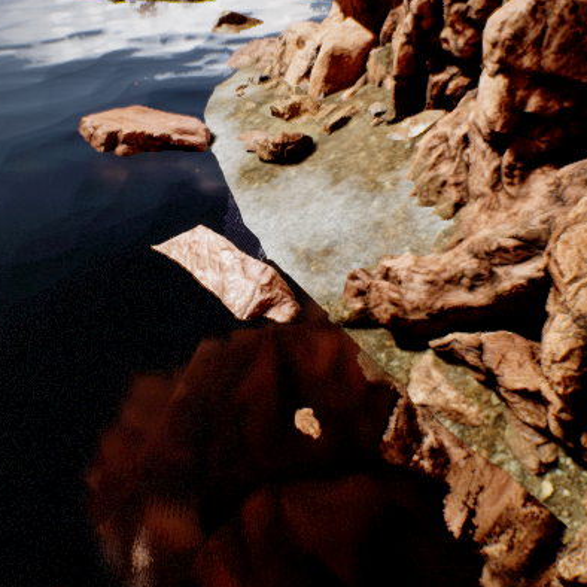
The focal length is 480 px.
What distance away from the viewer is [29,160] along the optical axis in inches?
584

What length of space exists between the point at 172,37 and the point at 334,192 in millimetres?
24468

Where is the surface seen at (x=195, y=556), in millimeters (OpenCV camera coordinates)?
(-1305, 3308, 6614)

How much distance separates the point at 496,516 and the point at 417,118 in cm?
883

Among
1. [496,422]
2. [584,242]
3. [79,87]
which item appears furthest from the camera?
[79,87]

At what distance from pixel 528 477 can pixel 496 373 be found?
57.1 inches

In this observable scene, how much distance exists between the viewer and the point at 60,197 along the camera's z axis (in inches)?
515

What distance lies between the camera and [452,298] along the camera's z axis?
337 inches

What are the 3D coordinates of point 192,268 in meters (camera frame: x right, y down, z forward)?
(-2.37, -0.61, 10.90)

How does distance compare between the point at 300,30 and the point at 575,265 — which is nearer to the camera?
the point at 575,265

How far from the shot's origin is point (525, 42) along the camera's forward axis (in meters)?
6.98

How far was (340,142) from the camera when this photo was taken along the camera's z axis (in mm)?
13393

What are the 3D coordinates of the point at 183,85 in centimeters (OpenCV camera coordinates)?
(-531, -1008, 2141)

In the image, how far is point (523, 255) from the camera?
7.83 m

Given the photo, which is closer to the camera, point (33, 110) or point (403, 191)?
point (403, 191)

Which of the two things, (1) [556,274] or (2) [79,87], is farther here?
(2) [79,87]

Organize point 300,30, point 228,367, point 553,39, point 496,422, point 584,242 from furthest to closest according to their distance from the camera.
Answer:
point 300,30 > point 228,367 > point 496,422 > point 553,39 > point 584,242

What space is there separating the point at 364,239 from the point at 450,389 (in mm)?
3668

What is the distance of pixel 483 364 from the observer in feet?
26.9

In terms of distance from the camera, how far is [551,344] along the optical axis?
20.8 ft

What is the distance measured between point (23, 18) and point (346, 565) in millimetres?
43908

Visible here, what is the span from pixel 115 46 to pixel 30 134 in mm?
14431

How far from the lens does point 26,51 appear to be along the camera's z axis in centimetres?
2590
